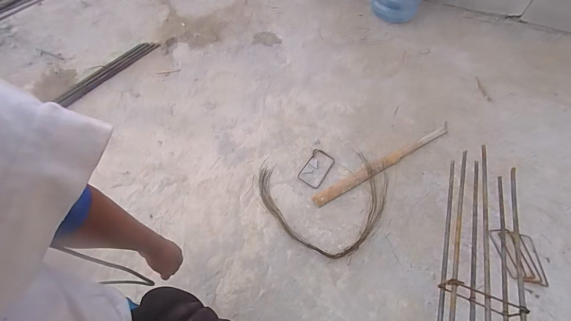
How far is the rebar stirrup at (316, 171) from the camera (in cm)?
102.3
